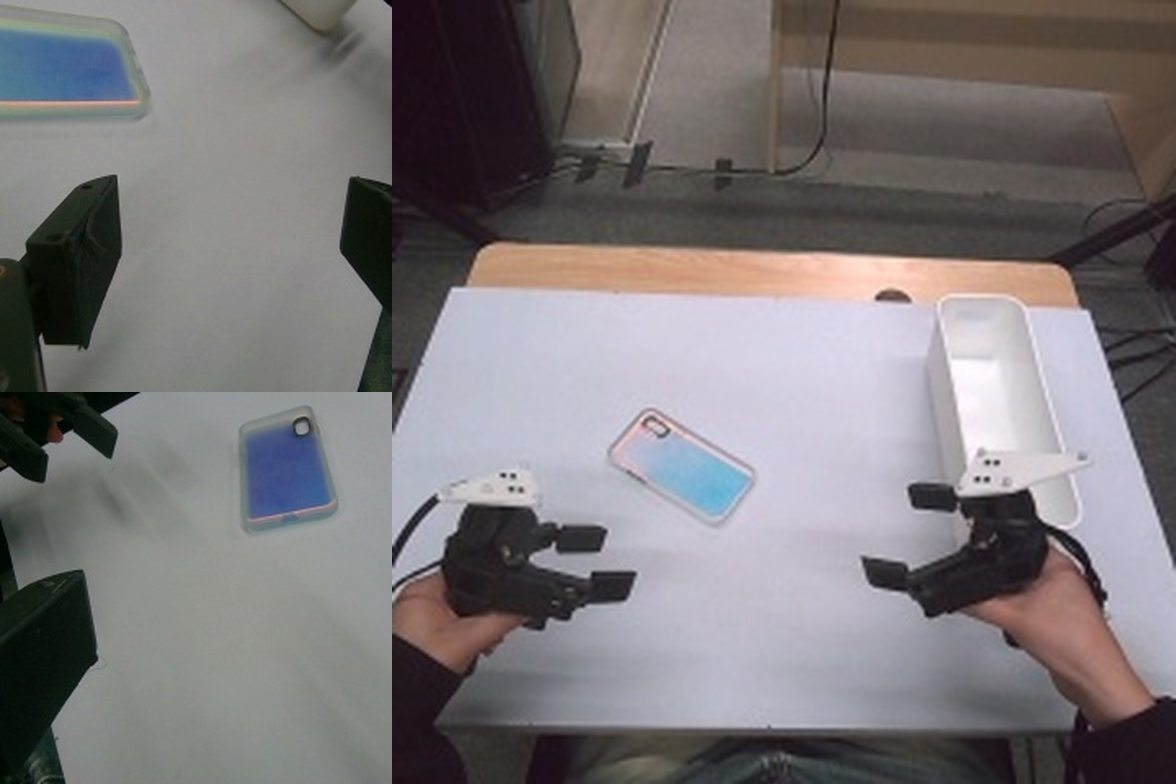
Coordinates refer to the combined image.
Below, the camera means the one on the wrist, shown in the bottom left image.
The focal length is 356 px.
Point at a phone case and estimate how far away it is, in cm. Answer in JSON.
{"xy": [286, 469], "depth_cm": 31.0}
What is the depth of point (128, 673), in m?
0.229
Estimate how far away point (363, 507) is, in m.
0.260
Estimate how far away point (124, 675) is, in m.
0.229
